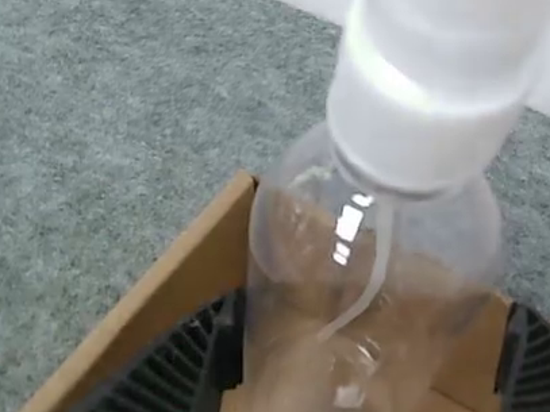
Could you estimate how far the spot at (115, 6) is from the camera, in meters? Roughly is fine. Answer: About 0.28 meters from the camera.
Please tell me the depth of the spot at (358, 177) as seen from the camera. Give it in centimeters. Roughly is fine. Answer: I'd estimate 8 centimeters.
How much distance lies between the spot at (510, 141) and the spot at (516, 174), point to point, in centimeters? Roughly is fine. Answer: Roughly 2 centimeters in a straight line.
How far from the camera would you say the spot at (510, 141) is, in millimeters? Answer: Maybe 249 millimeters.
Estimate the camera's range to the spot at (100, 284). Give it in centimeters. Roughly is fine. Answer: The spot at (100, 284) sits about 20 centimeters away.
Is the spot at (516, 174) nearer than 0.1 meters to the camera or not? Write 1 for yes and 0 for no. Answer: 0
